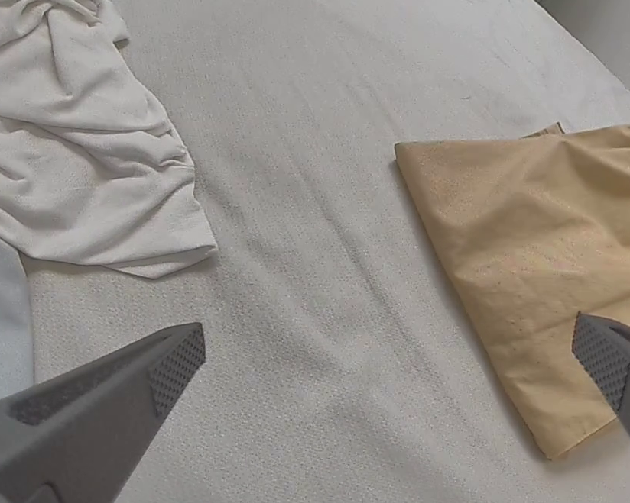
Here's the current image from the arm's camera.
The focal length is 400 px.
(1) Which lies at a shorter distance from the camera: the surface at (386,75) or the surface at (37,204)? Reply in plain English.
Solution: The surface at (37,204) is closer to the camera.
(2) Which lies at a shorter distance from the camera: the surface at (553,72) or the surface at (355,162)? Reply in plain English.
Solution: The surface at (355,162) is closer to the camera.
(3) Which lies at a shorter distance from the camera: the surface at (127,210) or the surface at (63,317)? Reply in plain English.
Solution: The surface at (63,317) is closer to the camera.
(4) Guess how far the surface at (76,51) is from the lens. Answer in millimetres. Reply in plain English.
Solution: Roughly 198 mm.
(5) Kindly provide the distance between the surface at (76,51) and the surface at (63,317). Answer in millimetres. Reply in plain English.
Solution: approx 147 mm
